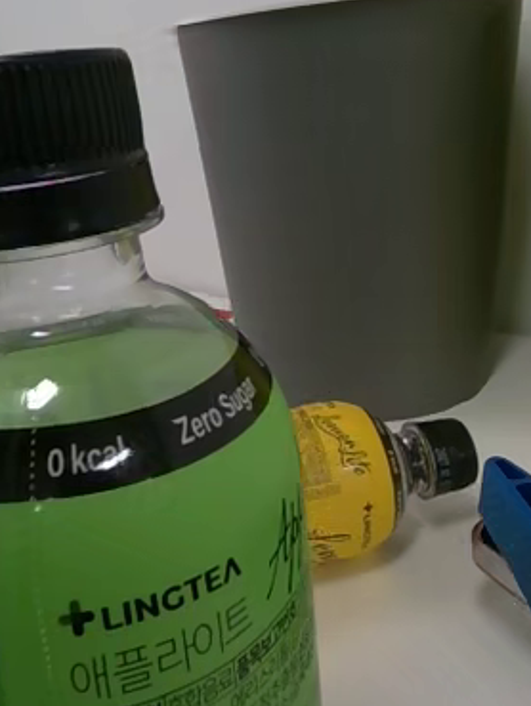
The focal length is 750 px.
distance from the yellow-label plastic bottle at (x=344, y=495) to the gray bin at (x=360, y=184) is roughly 16.2 cm
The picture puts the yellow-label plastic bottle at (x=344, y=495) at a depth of 30.0 cm.
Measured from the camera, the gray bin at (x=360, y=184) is 37.9 cm away.
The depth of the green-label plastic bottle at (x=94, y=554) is 9.9 cm.
